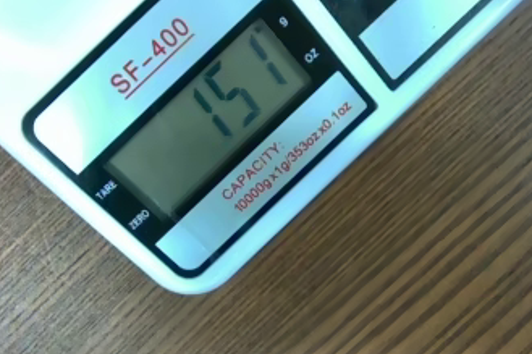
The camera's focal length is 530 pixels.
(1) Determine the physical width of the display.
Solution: Something like 1.9 cm.
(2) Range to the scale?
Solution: It's about 12.4 cm away.
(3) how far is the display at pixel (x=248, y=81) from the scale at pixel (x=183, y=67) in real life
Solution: I'd say 1.6 cm.
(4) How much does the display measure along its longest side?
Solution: 5.1 cm end to end.
